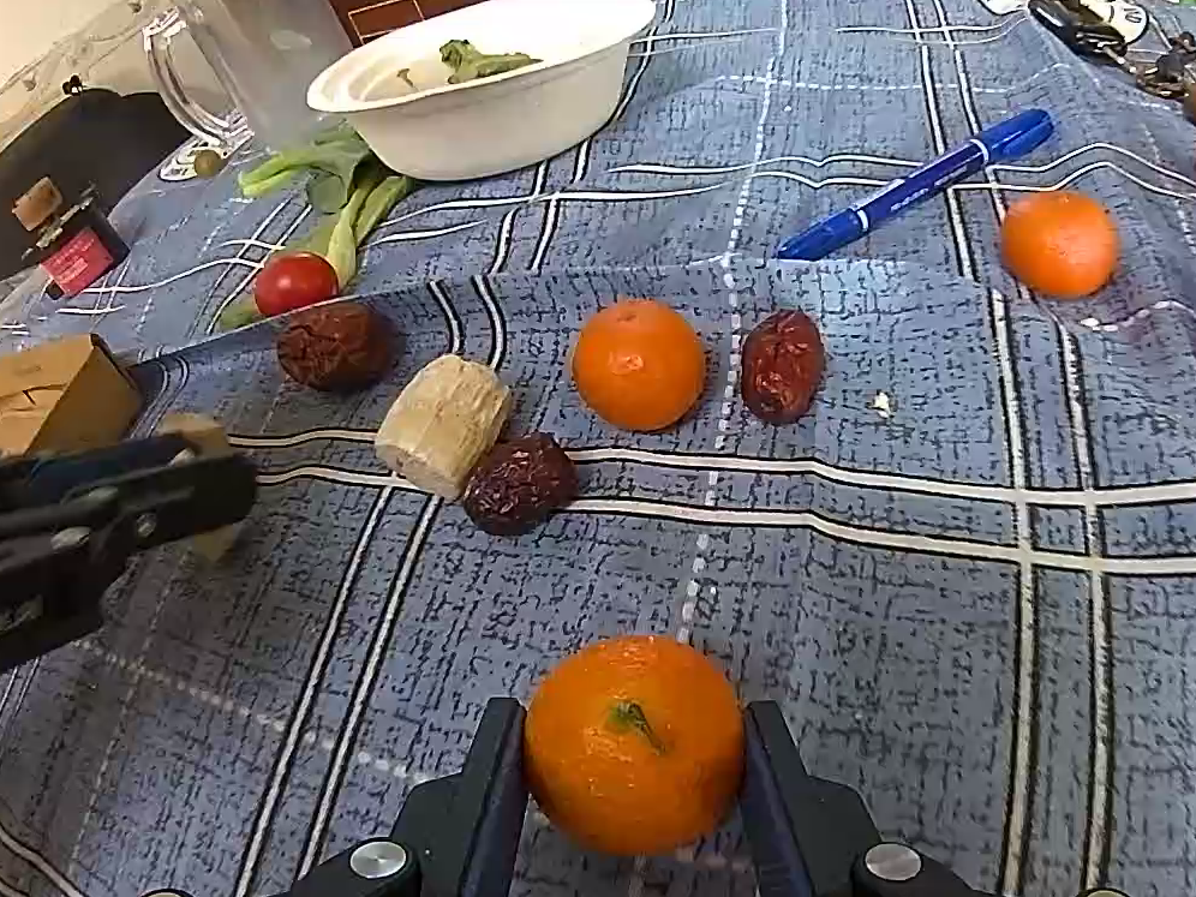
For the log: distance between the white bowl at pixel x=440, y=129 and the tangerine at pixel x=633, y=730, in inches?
9.5 inches
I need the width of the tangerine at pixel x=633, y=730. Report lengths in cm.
3.3 centimeters
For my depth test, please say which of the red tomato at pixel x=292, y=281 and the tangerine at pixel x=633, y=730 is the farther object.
the red tomato
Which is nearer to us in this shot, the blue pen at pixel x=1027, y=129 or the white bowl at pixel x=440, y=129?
the blue pen
